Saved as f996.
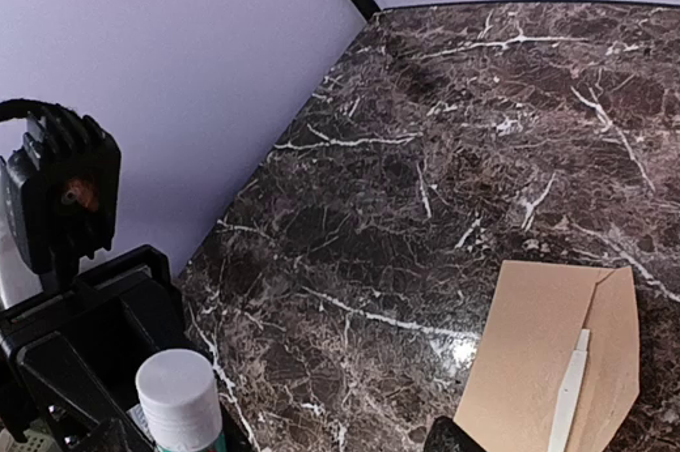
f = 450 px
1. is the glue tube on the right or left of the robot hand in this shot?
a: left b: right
a: left
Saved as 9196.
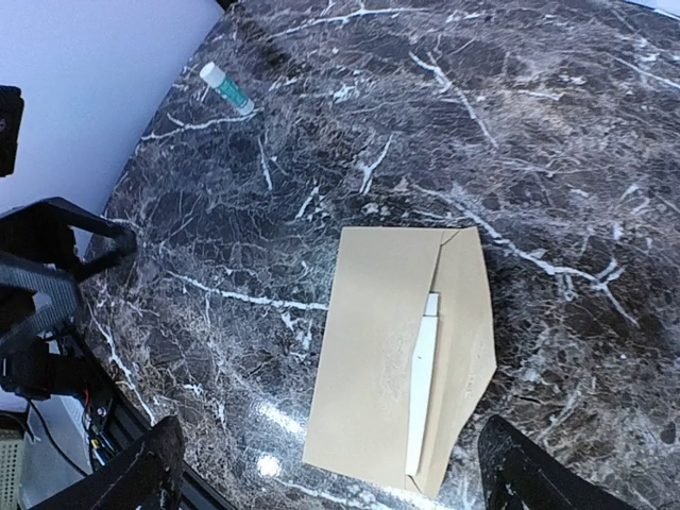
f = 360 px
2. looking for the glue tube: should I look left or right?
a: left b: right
a: left
